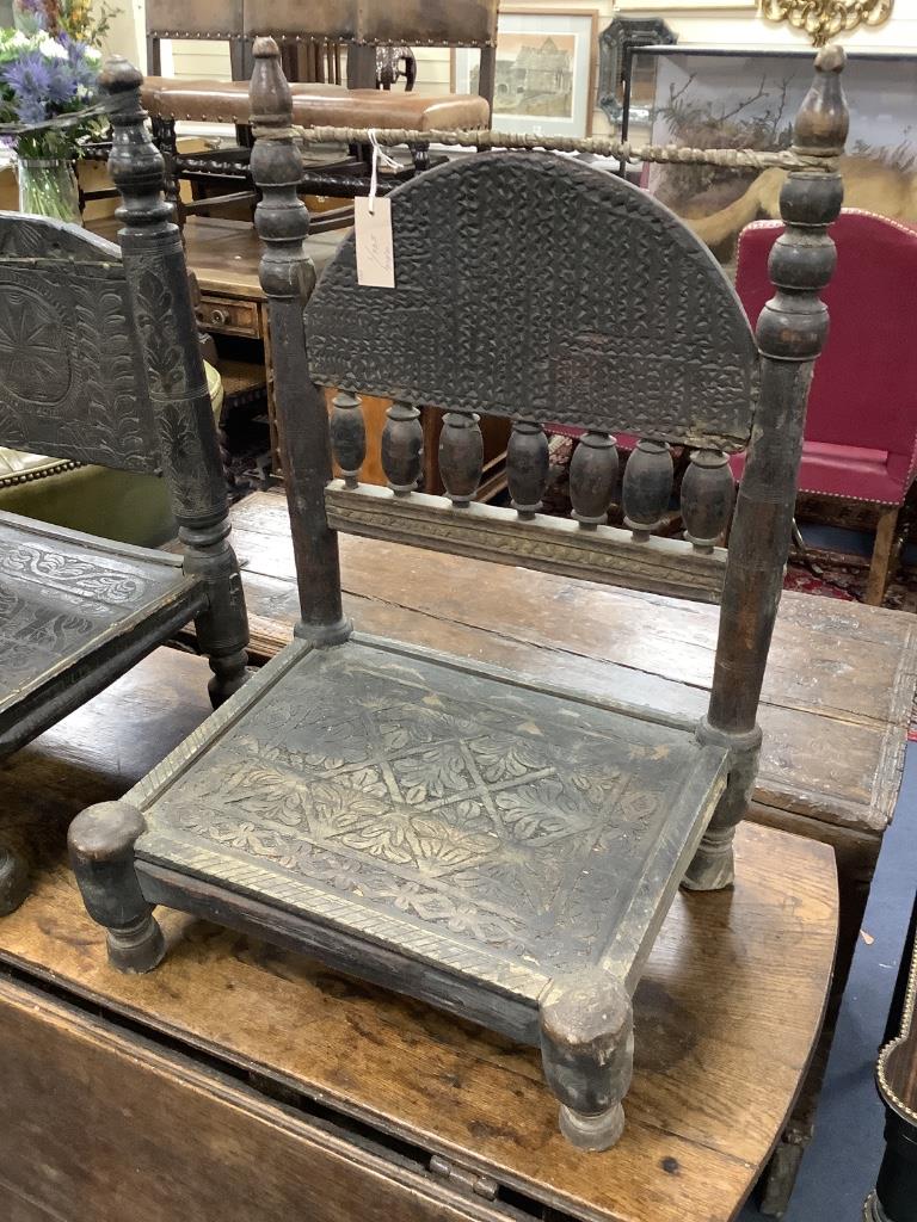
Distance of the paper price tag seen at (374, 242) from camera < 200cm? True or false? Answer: true
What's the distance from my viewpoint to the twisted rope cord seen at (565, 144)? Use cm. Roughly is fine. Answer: 112cm
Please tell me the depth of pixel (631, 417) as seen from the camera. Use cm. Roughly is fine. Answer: 114cm
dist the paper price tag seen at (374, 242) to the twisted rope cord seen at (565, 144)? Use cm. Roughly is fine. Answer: 16cm
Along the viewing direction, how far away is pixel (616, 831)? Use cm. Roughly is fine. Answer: 117cm
